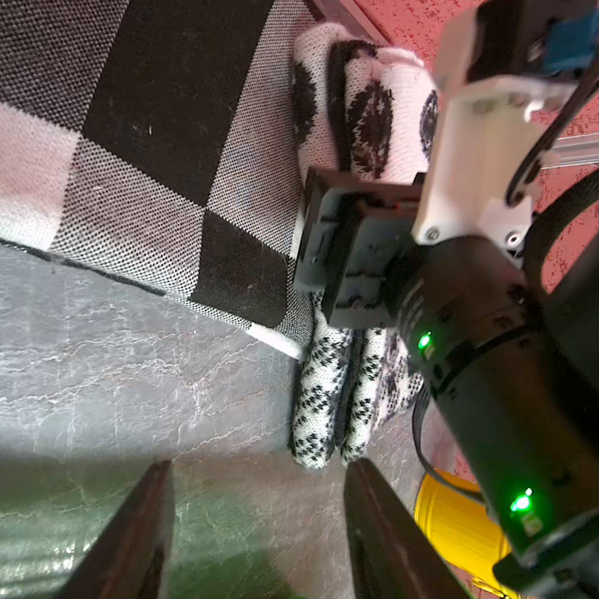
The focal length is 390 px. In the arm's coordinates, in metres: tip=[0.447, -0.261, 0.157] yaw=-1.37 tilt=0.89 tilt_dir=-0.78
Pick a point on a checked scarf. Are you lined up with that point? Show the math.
Checked scarf: at (68, 93)
Going straight down, the gripper lands at: (58, 362)
Error right in the image ≈ 0.000 m
Error up in the image ≈ 0.119 m
Image right, in the arm's axes = (cos(yaw), sin(yaw)) = (cos(-1.37), sin(-1.37)) = (0.199, -0.980)
Image up, in the arm's axes = (-sin(yaw), cos(yaw)) = (0.980, 0.199)
Move = error right * image right + error up * image up = 0.000 * (0.199, -0.980) + 0.119 * (0.980, 0.199) = (0.117, 0.024) m
Target = tip + move = (0.447, -0.261) + (0.117, 0.024) = (0.564, -0.237) m
Distance to move = sqrt(0.117^2 + 0.024^2) = 0.119 m
Lined up (within 0.02 m)? 0.119 >= 0.02, so no
